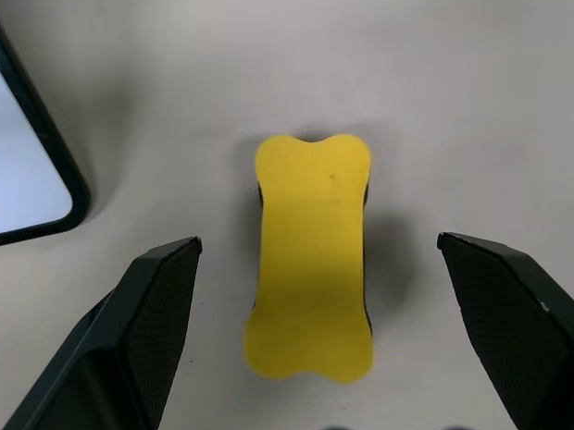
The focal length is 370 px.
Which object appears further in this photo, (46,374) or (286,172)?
(286,172)

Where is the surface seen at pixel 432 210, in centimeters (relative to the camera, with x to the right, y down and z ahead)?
(4.8, -0.2, 12.2)

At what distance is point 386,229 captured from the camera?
0.122 metres

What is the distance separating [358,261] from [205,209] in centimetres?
5.4

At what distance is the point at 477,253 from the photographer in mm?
85

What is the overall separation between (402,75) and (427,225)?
0.052 metres

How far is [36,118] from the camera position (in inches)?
4.05

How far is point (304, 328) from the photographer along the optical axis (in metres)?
0.099

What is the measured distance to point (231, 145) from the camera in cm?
12.5

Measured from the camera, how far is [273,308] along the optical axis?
100mm

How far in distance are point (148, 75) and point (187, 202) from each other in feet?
0.157

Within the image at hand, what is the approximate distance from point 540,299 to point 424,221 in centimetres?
5.7

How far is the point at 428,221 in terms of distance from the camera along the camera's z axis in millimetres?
121

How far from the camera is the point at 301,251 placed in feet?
0.338

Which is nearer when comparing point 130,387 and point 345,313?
point 130,387

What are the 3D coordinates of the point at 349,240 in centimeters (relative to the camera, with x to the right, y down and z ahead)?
(1.8, 0.7, 10.3)

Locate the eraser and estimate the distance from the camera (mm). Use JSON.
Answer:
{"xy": [313, 258], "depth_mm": 102}
